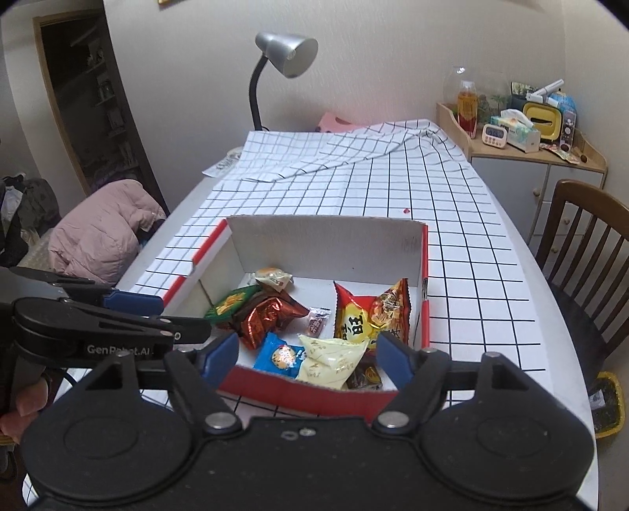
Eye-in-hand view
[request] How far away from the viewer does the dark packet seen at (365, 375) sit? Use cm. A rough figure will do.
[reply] Roughly 29 centimeters.
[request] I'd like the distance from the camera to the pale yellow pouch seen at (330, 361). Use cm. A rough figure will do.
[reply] Roughly 26 centimeters.
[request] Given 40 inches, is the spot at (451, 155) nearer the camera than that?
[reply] Yes.
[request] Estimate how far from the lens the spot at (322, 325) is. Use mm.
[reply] Roughly 373 millimeters.
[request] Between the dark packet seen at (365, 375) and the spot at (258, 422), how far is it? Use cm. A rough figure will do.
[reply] Roughly 25 centimeters.
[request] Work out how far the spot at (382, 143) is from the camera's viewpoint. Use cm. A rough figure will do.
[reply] Roughly 78 centimeters.
